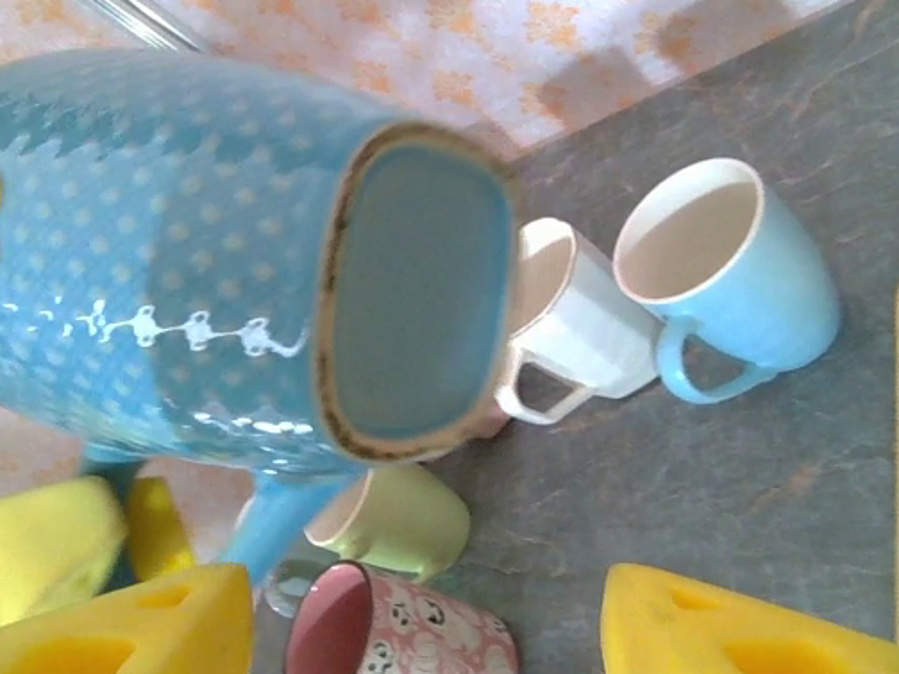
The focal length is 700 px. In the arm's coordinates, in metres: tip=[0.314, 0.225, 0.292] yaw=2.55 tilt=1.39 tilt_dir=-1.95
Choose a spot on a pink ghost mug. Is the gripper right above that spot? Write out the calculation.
Pink ghost mug: pixel (420, 671)
Spot straight below the gripper: below the image
Gap right in the image ≈ -0.224 m
Gap up in the image ≈ 0.107 m
Image right, in the arm's axes = (cos(yaw), sin(yaw)) = (cos(2.55), sin(2.55)) = (-0.830, 0.558)
Image up, in the arm's axes = (-sin(yaw), cos(yaw)) = (-0.558, -0.830)
Move = gap right * image right + gap up * image up = -0.224 * (-0.830, 0.558) + 0.107 * (-0.558, -0.830) = (0.126, -0.214) m
Target = tip + move = (0.314, 0.225) + (0.126, -0.214) = (0.440, 0.011) m
Distance to move = sqrt(0.126^2 + (-0.214)^2) = 0.248 m
Lined up (within 0.02 m)? 0.248 >= 0.02, so no
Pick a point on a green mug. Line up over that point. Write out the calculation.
Green mug: pixel (411, 519)
Spot straight below the gripper: below the image
Gap right in the image ≈ -0.254 m
Gap up in the image ≈ 0.222 m
Image right, in the arm's axes = (cos(yaw), sin(yaw)) = (cos(2.55), sin(2.55)) = (-0.830, 0.558)
Image up, in the arm's axes = (-sin(yaw), cos(yaw)) = (-0.558, -0.830)
Move = gap right * image right + gap up * image up = -0.254 * (-0.830, 0.558) + 0.222 * (-0.558, -0.830) = (0.087, -0.326) m
Target = tip + move = (0.314, 0.225) + (0.087, -0.326) = (0.401, -0.101) m
Distance to move = sqrt(0.087^2 + (-0.326)^2) = 0.337 m
Already lined up (within 0.02 m)? 0.337 >= 0.02, so no
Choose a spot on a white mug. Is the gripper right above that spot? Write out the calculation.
White mug: pixel (572, 331)
Spot straight below the gripper: below the image
Gap right in the image ≈ -0.081 m
Gap up in the image ≈ 0.249 m
Image right, in the arm's axes = (cos(yaw), sin(yaw)) = (cos(2.55), sin(2.55)) = (-0.830, 0.558)
Image up, in the arm's axes = (-sin(yaw), cos(yaw)) = (-0.558, -0.830)
Move = gap right * image right + gap up * image up = -0.081 * (-0.830, 0.558) + 0.249 * (-0.558, -0.830) = (-0.072, -0.252) m
Target = tip + move = (0.314, 0.225) + (-0.072, -0.252) = (0.242, -0.027) m
Distance to move = sqrt((-0.072)^2 + (-0.252)^2) = 0.262 m
Lined up (within 0.02 m)? 0.262 >= 0.02, so no
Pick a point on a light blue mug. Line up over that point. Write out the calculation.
Light blue mug: pixel (733, 269)
Spot straight below the gripper: below the image
Gap right in the image ≈ 0.014 m
Gap up in the image ≈ 0.203 m
Image right, in the arm's axes = (cos(yaw), sin(yaw)) = (cos(2.55), sin(2.55)) = (-0.830, 0.558)
Image up, in the arm's axes = (-sin(yaw), cos(yaw)) = (-0.558, -0.830)
Move = gap right * image right + gap up * image up = 0.014 * (-0.830, 0.558) + 0.203 * (-0.558, -0.830) = (-0.125, -0.161) m
Target = tip + move = (0.314, 0.225) + (-0.125, -0.161) = (0.189, 0.064) m
Distance to move = sqrt((-0.125)^2 + (-0.161)^2) = 0.204 m
Already lined up (within 0.02 m)? 0.204 >= 0.02, so no
